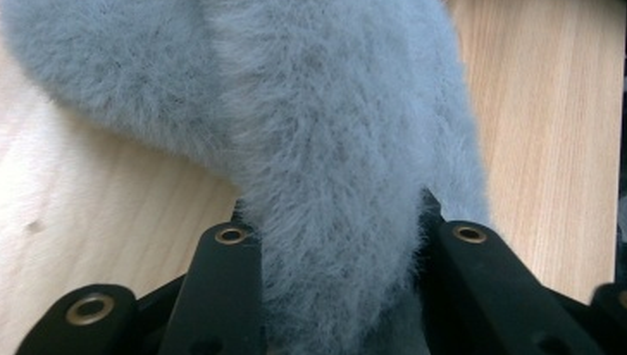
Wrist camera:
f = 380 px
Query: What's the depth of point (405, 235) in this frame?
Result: 8.0 cm.
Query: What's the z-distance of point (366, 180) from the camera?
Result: The depth is 7.8 cm.
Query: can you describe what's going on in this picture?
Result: a fluffy grey-blue item, maybe a soft toy or some plush fabric, is resting on a light wood-grain surface. part of it sits between the black jaws of a gripper at the bottom of the view, which have brass-coloured rings at their joints.
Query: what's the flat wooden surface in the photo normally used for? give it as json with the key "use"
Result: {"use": "putting things on or working at"}
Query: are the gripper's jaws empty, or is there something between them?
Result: there's something soft and fuzzy between them.
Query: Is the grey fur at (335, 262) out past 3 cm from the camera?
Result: yes
